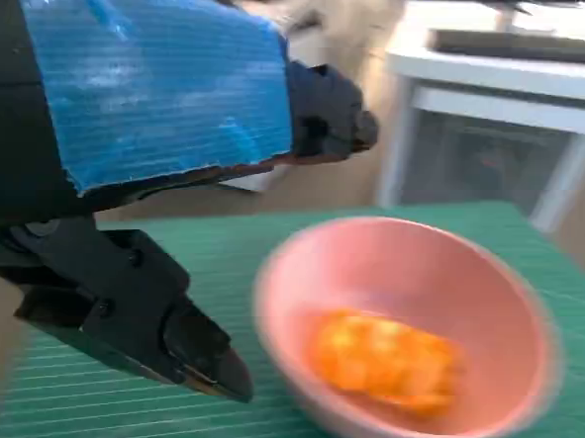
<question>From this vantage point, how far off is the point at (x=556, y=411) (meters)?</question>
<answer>Roughly 0.312 meters.</answer>
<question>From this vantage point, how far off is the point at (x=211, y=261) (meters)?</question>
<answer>Roughly 0.444 meters.</answer>
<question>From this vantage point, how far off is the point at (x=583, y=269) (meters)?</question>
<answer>Roughly 0.453 meters.</answer>
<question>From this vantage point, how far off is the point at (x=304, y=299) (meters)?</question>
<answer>Roughly 0.323 meters.</answer>
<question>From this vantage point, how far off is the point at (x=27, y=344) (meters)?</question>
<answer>Roughly 0.344 meters.</answer>
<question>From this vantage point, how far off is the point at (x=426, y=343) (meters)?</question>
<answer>Roughly 0.286 meters.</answer>
